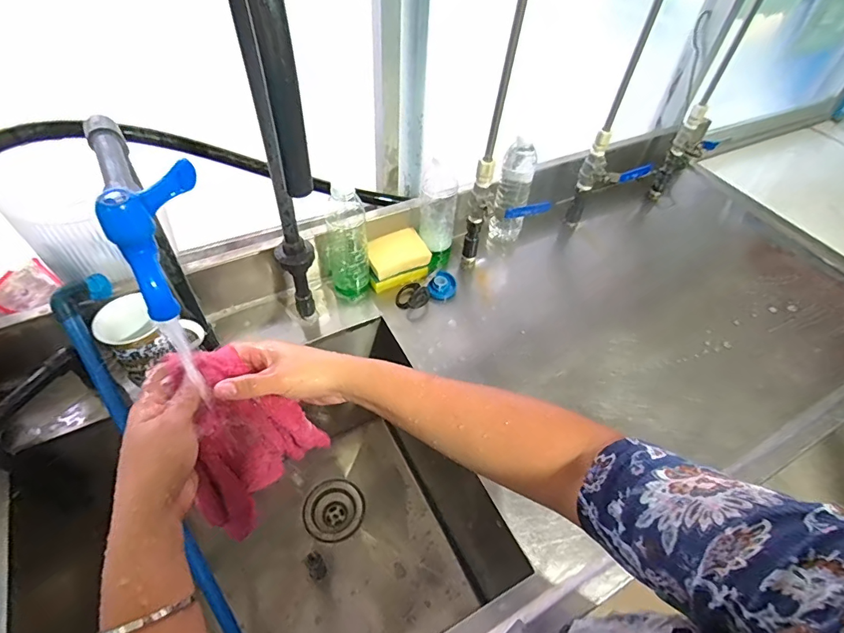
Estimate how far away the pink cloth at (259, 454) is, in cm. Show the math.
Opposite edges: (193, 355), (304, 456)
Physical size ≈ 15.3 cm
Apparent size = √((304 - 193)² + (456 - 355)²) = 150 px
Focal length ≈ 450 px
Depth = focal length × physical size / apparent size = 450 × 15.3 / 150 = 45.9 cm
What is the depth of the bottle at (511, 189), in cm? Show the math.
Opposite edges: (525, 139), (497, 255)
Physical size ≈ 22.1 cm
Apparent size = √((525 - 497)² + (255 - 139)²) = 119 px
Depth = focal length × physical size / apparent size = 450 × 22.1 / 119 = 83.6 cm
